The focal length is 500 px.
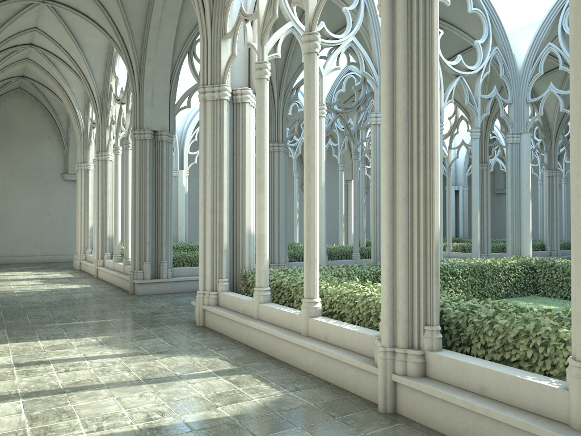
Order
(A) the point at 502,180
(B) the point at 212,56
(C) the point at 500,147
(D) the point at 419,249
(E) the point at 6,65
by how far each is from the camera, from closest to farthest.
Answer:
(D) the point at 419,249 < (B) the point at 212,56 < (E) the point at 6,65 < (C) the point at 500,147 < (A) the point at 502,180

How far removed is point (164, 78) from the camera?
1261 centimetres

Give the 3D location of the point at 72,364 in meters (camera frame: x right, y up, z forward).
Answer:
(-2.66, -1.79, 6.14)

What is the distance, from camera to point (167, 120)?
12.7 meters

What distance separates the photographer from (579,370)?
10.9ft

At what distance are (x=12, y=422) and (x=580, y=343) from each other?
4540 millimetres

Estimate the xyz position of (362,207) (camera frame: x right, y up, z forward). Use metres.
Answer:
(2.65, 0.38, 18.45)

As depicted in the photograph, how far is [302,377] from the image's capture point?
18.4ft

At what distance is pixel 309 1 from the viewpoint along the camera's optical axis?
621 cm

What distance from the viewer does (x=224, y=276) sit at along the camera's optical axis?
843 centimetres

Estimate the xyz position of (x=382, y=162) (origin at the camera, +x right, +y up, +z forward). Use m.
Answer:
(0.85, 0.52, 4.67)

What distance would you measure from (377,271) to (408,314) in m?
4.66

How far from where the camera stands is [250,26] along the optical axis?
25.4ft

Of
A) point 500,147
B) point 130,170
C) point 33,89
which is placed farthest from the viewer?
point 33,89

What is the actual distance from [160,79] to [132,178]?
2.56 metres

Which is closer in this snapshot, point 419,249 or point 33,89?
point 419,249

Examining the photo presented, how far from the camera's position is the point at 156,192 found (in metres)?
12.7

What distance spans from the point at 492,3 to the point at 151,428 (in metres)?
12.4

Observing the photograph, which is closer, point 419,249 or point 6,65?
point 419,249

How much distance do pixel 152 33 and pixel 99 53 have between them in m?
4.36

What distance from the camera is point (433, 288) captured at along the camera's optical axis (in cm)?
451

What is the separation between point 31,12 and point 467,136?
84.2 feet

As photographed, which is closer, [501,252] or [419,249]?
[419,249]
